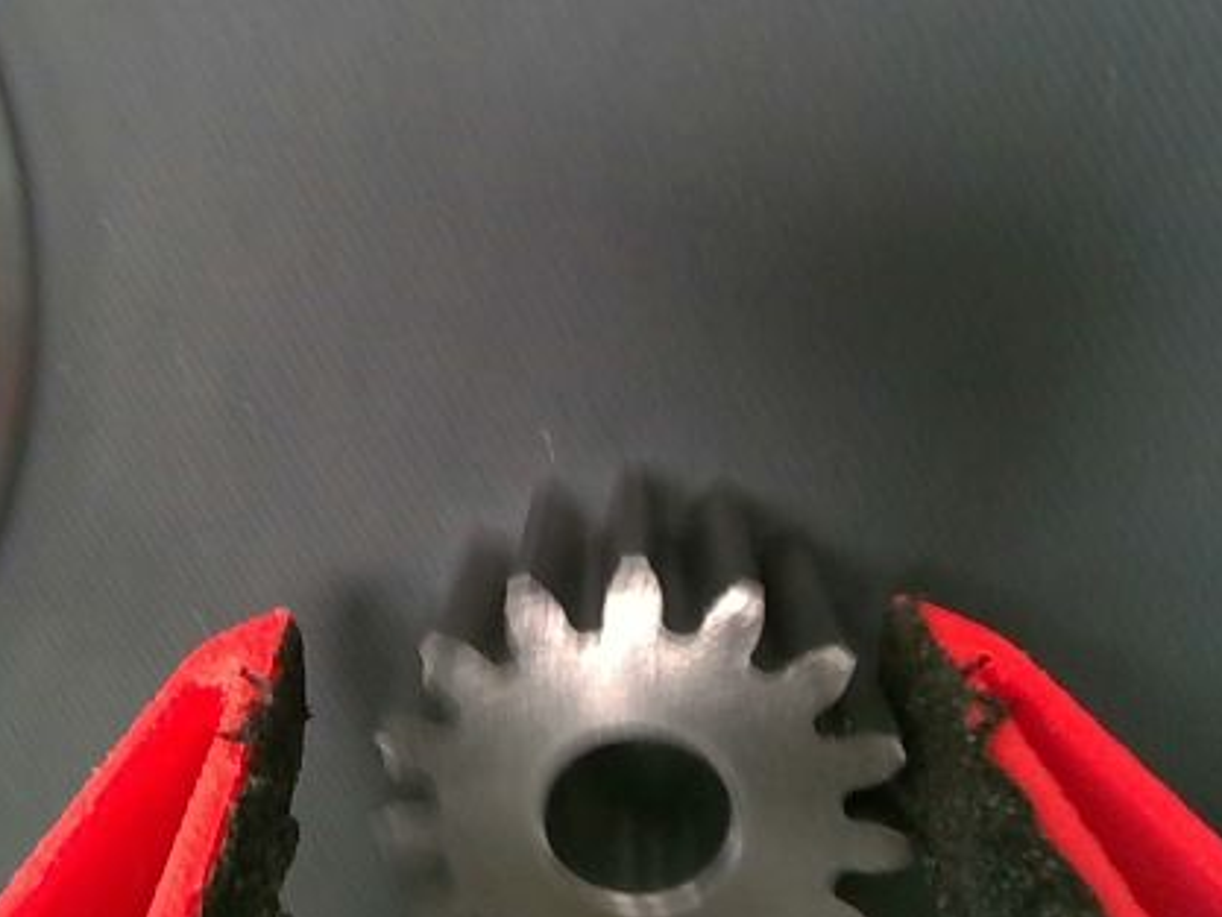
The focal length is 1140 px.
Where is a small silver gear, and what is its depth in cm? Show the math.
Location: (572, 692)
Edges: (384, 810), (844, 795)
Size in pixels = sqrt((844 - 384)^2 + (810 - 795)^2) = 460 px
Real size: about 3.6 cm
Distance from the camera = focal length * real size / size in pixels = 1140 * 3.6 / 460 = 8.9 cm
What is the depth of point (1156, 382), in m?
0.098
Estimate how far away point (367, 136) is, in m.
0.101
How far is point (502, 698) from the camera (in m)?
0.086
